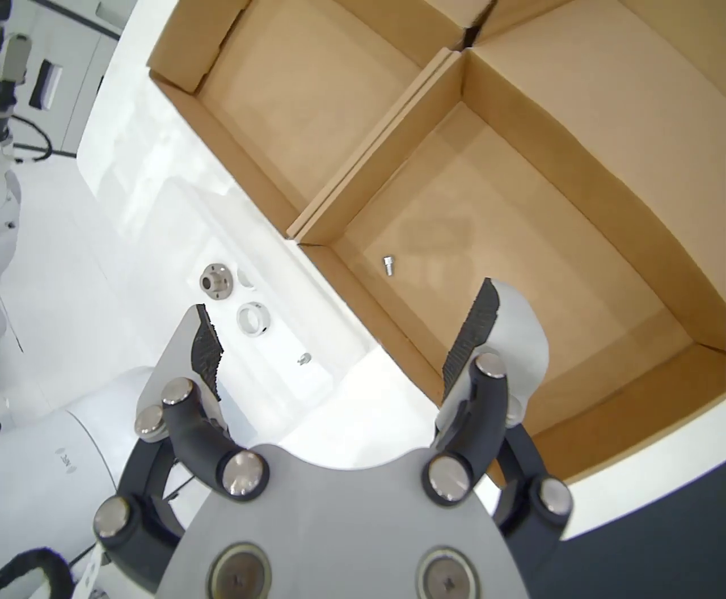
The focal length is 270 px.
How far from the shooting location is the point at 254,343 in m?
0.404

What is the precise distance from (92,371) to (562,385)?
2921mm

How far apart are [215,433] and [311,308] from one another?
0.288 meters

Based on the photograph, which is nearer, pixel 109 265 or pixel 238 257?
pixel 238 257

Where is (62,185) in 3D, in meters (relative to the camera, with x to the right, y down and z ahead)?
(-2.151, -0.767, 1.900)

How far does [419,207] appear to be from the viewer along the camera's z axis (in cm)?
28.4

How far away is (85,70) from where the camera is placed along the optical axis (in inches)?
24.84

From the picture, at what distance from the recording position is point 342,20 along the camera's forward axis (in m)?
0.289

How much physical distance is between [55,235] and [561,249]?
313.2cm

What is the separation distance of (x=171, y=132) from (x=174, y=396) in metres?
0.495

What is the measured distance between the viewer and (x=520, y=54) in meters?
0.186

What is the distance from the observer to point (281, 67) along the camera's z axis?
32.5cm

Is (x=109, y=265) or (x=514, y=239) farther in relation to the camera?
(x=109, y=265)

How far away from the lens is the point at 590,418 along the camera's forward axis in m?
0.234

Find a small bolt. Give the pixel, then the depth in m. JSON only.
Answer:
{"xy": [389, 264], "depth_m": 0.299}

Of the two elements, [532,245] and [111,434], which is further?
[111,434]

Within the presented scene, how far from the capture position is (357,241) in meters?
0.316

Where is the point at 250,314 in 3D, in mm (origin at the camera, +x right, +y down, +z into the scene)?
(-148, 38, 398)
